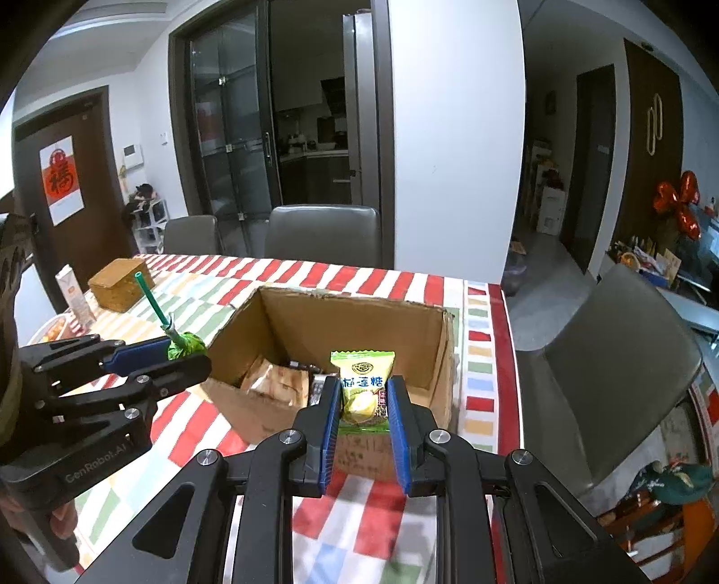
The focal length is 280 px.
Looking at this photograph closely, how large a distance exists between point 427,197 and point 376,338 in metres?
1.11

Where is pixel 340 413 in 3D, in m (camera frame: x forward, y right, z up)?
(0.111, -0.010, -0.044)

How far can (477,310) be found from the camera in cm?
52.1

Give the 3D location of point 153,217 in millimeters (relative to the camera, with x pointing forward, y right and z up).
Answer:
(1652, -1677, 735)

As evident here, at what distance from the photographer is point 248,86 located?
115.8 centimetres

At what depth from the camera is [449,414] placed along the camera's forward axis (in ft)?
0.61

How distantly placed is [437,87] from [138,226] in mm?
2376

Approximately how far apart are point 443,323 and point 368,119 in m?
1.36

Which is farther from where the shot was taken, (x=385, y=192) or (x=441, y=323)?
(x=385, y=192)

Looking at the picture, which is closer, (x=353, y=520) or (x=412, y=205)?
(x=353, y=520)

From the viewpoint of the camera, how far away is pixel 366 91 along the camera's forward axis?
1.11 meters

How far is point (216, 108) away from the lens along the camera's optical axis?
4.229 ft

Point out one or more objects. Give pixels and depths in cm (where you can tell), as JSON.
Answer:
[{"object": "small yellow-green candy packet", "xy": [363, 387], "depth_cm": 11.6}, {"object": "carton", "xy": [74, 294]}, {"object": "lollipop", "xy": [187, 345], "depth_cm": 14.0}]

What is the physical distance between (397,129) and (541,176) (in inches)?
106.26

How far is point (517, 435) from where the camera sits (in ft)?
0.99

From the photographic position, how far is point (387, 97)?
0.99 m

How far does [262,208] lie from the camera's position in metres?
1.70

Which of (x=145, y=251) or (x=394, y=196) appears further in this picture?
(x=145, y=251)
